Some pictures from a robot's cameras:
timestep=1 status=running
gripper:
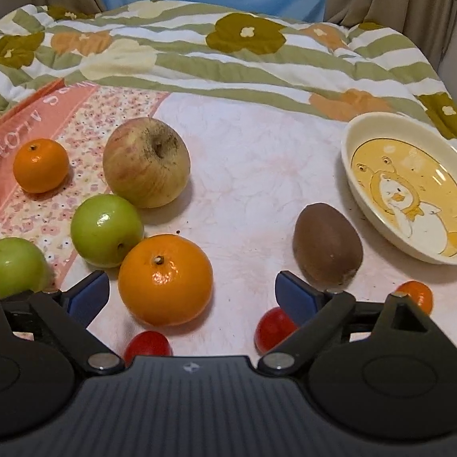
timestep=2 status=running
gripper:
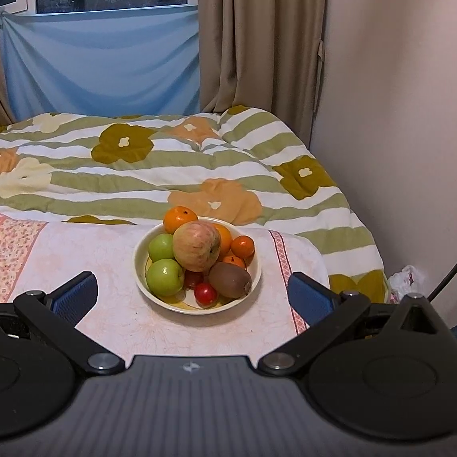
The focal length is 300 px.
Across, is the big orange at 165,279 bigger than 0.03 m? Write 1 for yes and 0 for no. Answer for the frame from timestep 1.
1
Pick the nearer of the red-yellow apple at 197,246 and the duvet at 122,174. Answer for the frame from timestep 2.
the red-yellow apple
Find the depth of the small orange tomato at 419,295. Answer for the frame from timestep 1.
0.161 m
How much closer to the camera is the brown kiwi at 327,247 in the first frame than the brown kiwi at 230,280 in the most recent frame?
0.201 m
